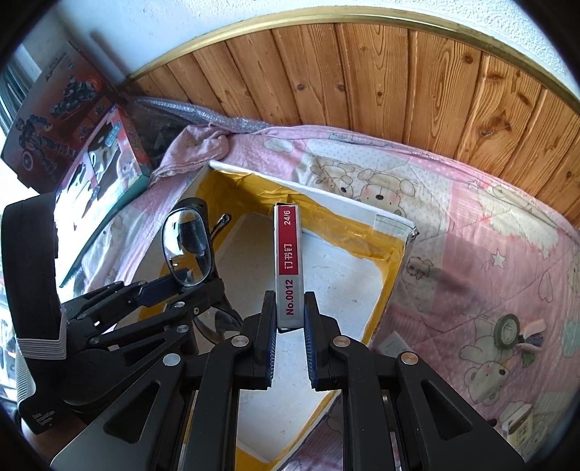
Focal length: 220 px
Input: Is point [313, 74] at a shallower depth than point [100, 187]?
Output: yes
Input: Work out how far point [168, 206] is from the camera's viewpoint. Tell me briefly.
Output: 407 mm.
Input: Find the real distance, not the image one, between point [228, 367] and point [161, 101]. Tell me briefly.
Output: Around 609 mm.
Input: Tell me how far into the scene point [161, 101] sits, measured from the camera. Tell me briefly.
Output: Depth: 420 mm.
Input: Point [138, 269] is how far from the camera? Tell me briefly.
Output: That's 209 mm.
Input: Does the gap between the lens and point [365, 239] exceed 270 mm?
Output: no
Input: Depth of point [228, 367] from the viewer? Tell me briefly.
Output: It's about 64 mm away.
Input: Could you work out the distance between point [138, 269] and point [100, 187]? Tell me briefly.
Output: Roughly 376 mm.
